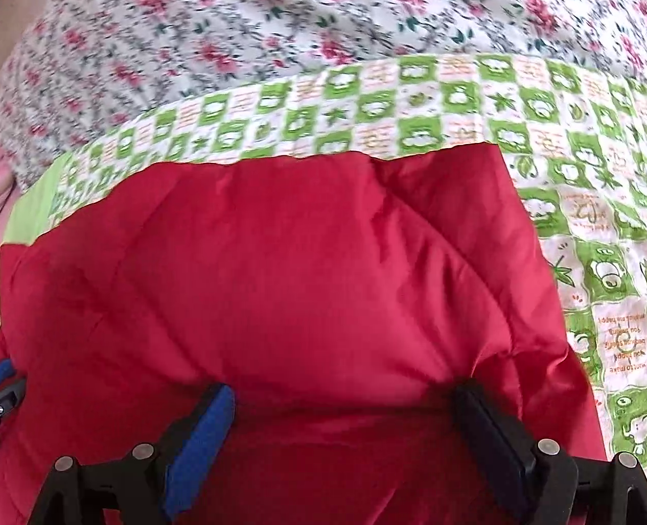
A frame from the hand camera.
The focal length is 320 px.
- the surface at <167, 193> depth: 13 cm
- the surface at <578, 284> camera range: 13 cm
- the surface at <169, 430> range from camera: 7 cm
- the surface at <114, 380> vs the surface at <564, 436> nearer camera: The surface at <564, 436>
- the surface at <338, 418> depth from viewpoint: 10 cm
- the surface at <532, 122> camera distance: 22 cm
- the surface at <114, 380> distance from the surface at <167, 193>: 9 cm
